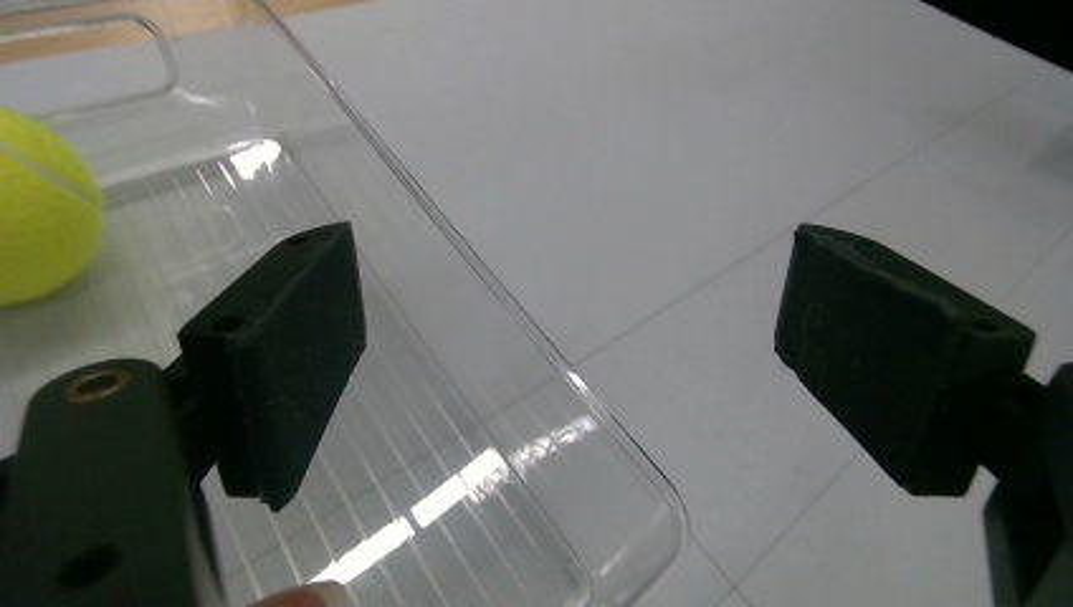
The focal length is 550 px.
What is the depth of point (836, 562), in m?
0.175
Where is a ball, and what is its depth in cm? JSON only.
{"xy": [39, 211], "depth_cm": 16.9}
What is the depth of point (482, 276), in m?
0.221
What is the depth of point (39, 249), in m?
0.172
